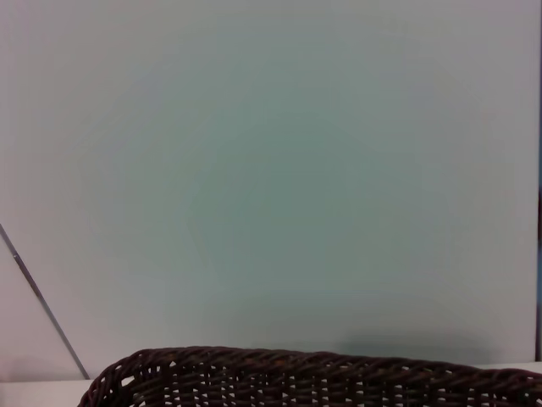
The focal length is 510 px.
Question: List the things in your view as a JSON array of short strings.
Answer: ["dark brown woven basket", "pale flat surface"]

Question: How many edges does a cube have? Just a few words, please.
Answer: Twelve edges.

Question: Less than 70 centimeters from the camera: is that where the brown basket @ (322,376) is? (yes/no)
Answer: Yes

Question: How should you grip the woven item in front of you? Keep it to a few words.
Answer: Gently, by its thick braided rim.

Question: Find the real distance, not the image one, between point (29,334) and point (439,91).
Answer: 47.7 centimeters

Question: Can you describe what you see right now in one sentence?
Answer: I see the rim of a dark brown woven wicker item, probably a basket, at the bottom of the view, in front of a plain, pale surface.

